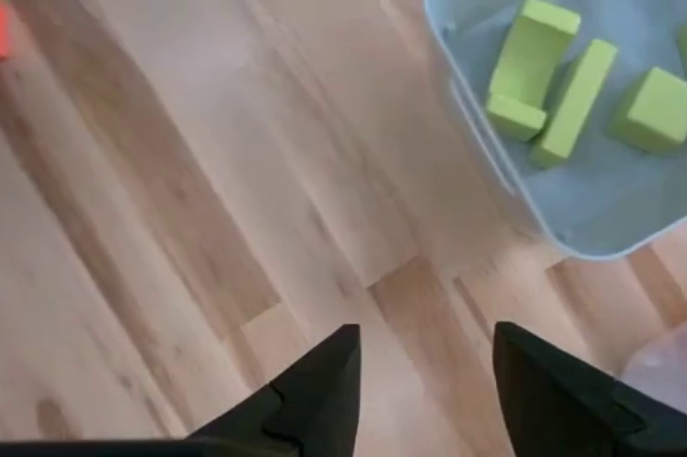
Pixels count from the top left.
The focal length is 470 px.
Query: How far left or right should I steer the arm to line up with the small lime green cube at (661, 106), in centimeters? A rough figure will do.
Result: 12 centimeters to the right
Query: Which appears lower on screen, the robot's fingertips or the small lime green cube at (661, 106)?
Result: the robot's fingertips
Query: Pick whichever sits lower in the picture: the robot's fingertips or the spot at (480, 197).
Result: the robot's fingertips
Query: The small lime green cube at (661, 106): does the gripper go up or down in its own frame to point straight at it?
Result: up
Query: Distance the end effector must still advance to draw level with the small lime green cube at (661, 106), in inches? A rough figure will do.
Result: ~6 inches
